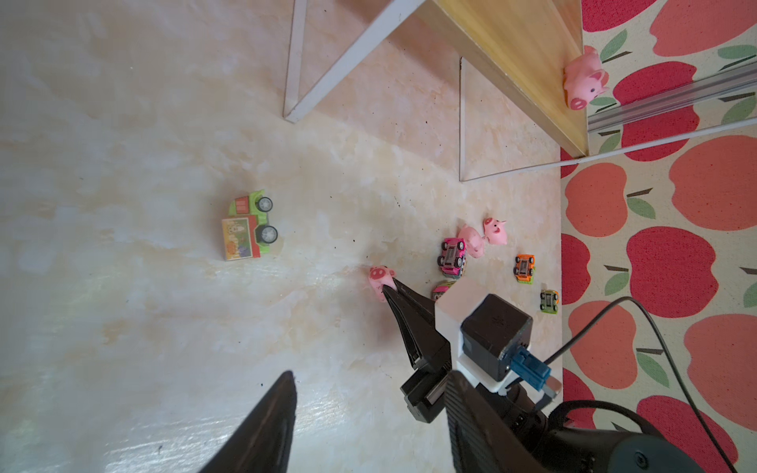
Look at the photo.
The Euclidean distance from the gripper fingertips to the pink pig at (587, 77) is 31.0 cm.
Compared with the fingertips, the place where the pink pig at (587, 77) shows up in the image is higher.
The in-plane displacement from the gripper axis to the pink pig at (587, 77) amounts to 19.9 cm right and 9.7 cm up.
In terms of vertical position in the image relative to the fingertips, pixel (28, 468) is further down.
